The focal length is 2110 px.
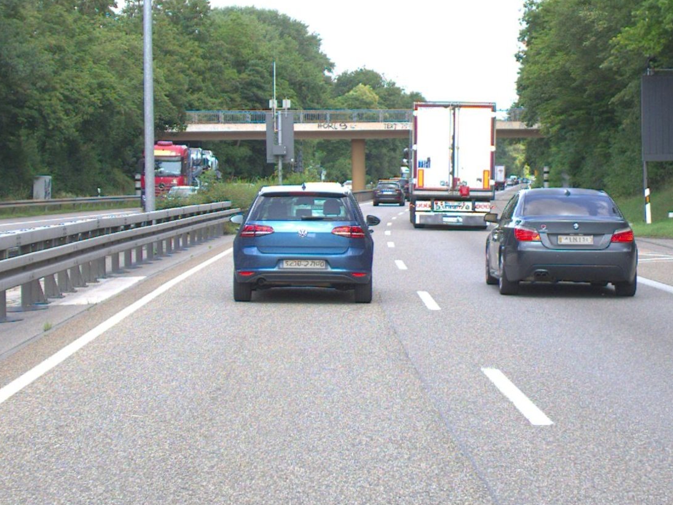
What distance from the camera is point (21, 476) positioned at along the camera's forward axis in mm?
10826

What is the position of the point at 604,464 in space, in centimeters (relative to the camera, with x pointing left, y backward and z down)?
(-147, -1156, 115)

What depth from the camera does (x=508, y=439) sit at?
12.6 meters

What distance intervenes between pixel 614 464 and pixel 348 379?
16.2 ft

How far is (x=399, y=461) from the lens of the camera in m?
11.5

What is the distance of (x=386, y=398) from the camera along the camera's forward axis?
14.8 meters

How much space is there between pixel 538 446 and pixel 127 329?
949 centimetres

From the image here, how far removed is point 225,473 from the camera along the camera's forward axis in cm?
1100

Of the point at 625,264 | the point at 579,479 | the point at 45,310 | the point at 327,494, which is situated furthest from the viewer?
the point at 625,264

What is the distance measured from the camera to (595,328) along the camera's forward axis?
2201cm

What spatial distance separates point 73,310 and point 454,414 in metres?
11.4

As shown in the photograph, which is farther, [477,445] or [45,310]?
[45,310]

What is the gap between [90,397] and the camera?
14672 millimetres

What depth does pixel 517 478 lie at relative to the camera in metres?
11.0

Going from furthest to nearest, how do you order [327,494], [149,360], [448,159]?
1. [448,159]
2. [149,360]
3. [327,494]

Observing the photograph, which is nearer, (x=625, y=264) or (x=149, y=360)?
(x=149, y=360)

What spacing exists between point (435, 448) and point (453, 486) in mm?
1459

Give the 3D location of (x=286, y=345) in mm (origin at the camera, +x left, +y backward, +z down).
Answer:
(455, -19337, 846)

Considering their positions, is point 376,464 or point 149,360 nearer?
point 376,464

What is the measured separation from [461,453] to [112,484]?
2.25 meters

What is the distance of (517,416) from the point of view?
1386 centimetres

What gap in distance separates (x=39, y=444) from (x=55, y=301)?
13.7 meters

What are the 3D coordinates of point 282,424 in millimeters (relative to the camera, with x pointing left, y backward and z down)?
(339, -13166, 1068)
